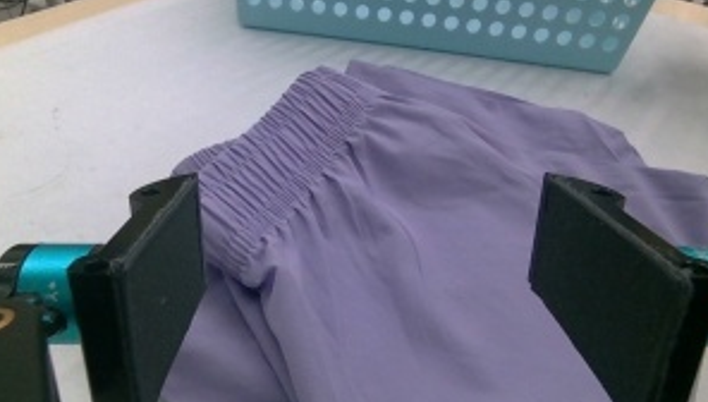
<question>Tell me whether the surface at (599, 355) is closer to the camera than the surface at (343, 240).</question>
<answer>Yep.</answer>
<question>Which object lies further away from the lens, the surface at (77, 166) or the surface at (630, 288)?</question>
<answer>The surface at (77, 166).</answer>
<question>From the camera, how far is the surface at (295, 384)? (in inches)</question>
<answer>6.0 inches.</answer>
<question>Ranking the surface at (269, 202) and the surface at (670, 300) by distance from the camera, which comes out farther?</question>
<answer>The surface at (269, 202).</answer>
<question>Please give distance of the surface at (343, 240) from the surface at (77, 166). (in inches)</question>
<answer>5.5 inches.</answer>
